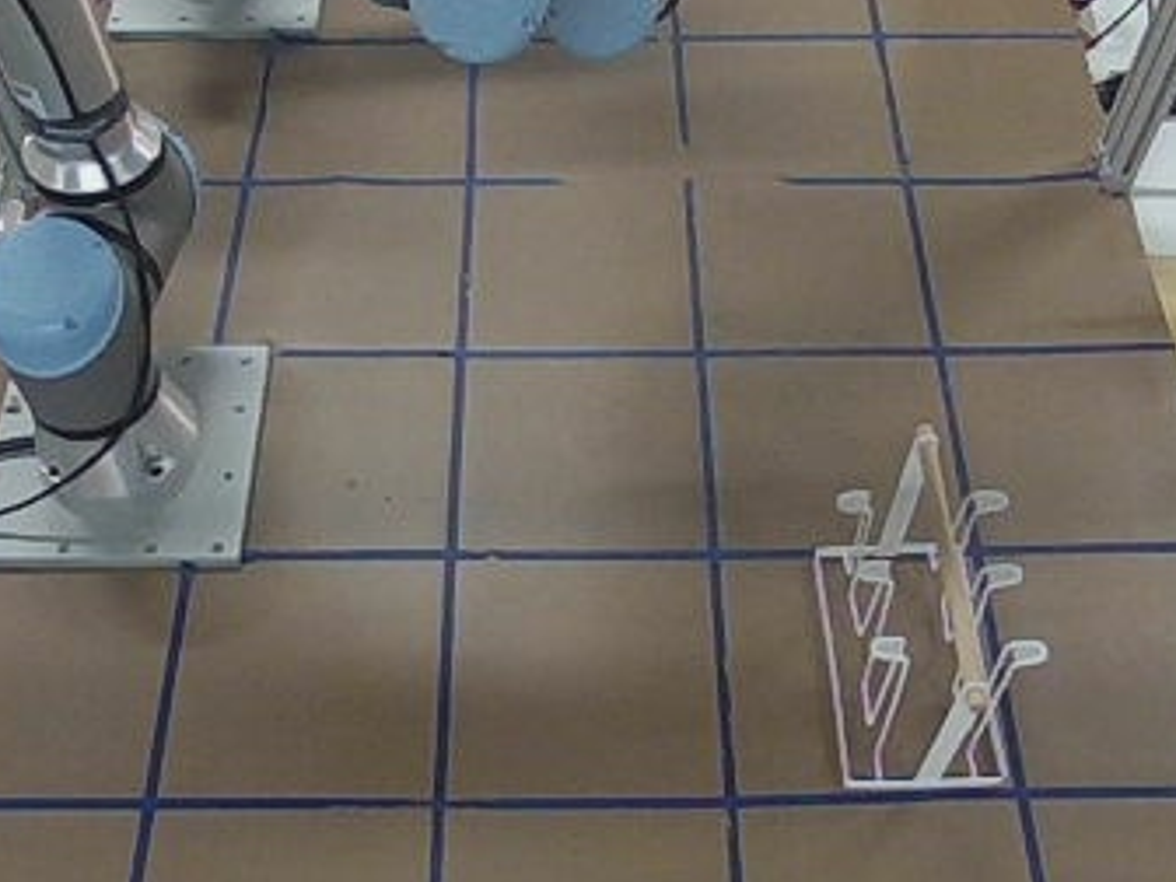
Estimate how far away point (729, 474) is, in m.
1.222
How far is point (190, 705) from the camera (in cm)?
110.9
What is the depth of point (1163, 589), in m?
1.152
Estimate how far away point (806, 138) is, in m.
1.450
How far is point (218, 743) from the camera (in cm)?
108.9
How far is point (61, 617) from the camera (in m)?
1.150
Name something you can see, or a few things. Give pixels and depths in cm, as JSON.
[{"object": "white wire cup rack", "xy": [915, 694], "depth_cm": 110.5}]
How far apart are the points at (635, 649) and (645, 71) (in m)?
0.768
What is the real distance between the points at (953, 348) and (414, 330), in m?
0.547
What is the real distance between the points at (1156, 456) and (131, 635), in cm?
96.7
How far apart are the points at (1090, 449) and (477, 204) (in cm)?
68.6
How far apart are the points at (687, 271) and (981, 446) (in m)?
0.357
